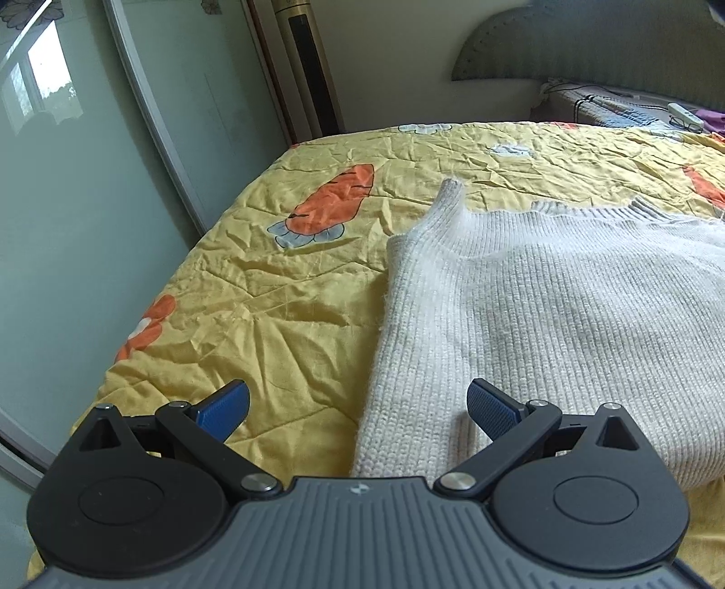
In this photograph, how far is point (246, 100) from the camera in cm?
102.9

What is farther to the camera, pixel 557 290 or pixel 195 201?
pixel 195 201

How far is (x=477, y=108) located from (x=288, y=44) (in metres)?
0.78

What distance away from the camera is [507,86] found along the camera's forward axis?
107.7 cm

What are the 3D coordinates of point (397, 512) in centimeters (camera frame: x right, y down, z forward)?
(0.7, 3.8, 5.3)

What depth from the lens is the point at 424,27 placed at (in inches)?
38.27

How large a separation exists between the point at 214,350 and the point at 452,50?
1363 millimetres

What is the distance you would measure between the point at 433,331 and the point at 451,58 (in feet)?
4.37

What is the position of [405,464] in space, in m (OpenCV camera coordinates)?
(0.019, 0.067, 0.127)

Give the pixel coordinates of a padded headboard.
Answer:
(589, 45)

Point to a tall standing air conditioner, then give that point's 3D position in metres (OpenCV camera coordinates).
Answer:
[313,68], at (-0.163, -0.827, 0.992)

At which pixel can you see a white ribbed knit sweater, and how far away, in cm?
[552,317], 18.4 cm

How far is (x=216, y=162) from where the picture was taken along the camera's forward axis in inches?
34.98

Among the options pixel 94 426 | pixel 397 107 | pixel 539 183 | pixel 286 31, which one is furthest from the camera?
pixel 397 107

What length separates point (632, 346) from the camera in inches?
5.93

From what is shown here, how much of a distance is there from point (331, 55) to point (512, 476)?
56.83 inches

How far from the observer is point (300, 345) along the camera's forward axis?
0.24m

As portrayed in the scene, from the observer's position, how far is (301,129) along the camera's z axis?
1.32 metres

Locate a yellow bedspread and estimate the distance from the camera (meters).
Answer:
(281, 281), 0.303 meters

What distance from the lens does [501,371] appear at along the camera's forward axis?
167mm

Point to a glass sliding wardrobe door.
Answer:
(91, 181)

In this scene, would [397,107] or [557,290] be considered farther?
[397,107]
